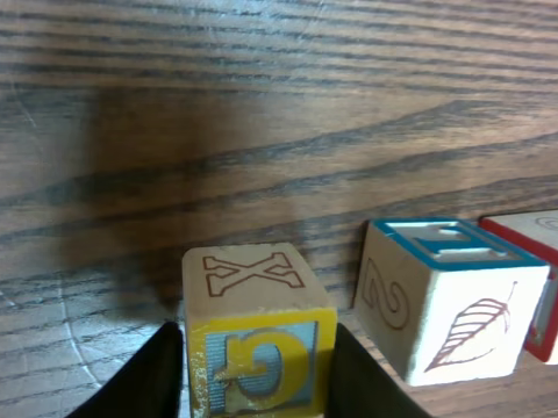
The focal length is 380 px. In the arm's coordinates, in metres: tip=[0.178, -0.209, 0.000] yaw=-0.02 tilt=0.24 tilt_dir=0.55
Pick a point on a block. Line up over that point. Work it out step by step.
Block: at (262, 317)
Where the gripper would land: (245, 343)
Gap right in the picture ≈ 0.001 m
Gap up in the picture ≈ 0.019 m
Picture right, in the arm's axes = (cos(yaw), sin(yaw)) = (cos(-0.02), sin(-0.02)) = (1.000, -0.020)
Picture up, in the arm's axes = (-sin(yaw), cos(yaw)) = (0.020, 1.000)
Move = gap right × picture right + gap up × picture up = 0.001 × (1.000, -0.020) + 0.019 × (0.020, 1.000) = (0.001, 0.019) m
New position = tip + move = (0.178, -0.209) + (0.001, 0.019) = (0.179, -0.190) m
Length of the move = √(0.001² + 0.019²) = 0.019 m
Lined up before moving (within 0.02 m)? 0.019 < 0.02, so yes
